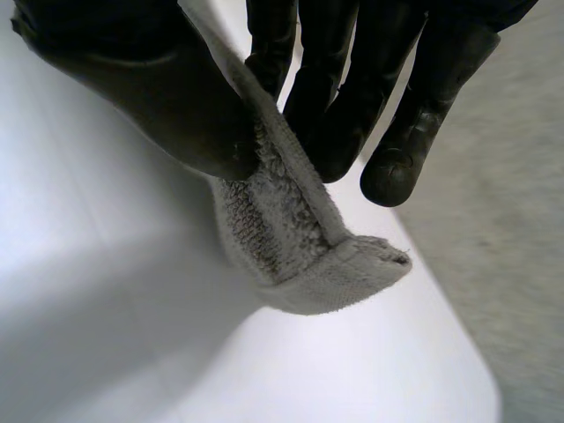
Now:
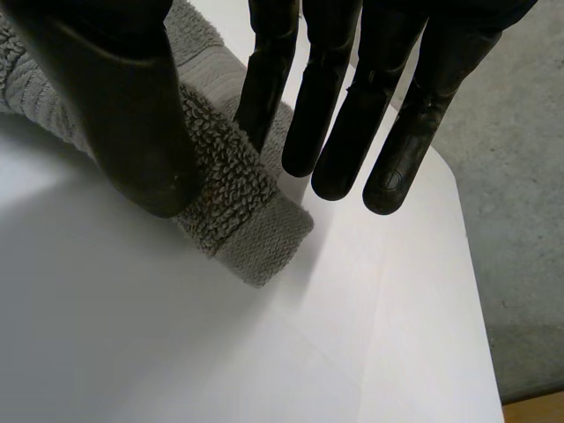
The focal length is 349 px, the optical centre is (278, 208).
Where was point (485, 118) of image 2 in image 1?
[544, 357]
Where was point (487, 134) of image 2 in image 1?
[544, 372]
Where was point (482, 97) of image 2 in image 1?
[544, 336]
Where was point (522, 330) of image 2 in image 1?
out of view
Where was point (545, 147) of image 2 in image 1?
out of view
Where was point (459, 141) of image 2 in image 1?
[512, 366]
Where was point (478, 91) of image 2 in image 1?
[541, 329]
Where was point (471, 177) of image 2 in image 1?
[519, 406]
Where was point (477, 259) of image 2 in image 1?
out of view
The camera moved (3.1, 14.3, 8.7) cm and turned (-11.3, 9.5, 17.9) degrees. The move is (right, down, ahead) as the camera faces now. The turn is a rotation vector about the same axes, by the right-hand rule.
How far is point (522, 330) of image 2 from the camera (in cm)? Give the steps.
In image 1: out of view, so can't triangulate
Depth ≈ 72.8 cm
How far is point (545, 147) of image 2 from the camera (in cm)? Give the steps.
In image 1: out of view, so can't triangulate
Depth ≈ 55.8 cm
